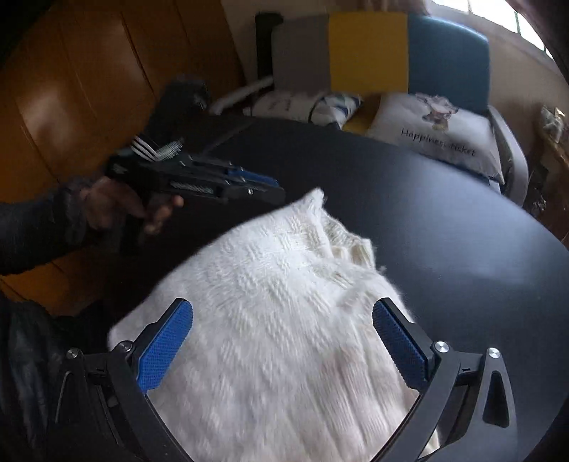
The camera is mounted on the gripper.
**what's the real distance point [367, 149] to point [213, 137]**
42.8 centimetres.

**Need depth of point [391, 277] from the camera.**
22.0 centimetres.

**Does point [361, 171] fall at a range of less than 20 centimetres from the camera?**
No.

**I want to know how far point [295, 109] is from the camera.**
83.6 centimetres.

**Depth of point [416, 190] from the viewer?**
28.6 centimetres.

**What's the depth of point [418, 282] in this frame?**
20.7 centimetres.

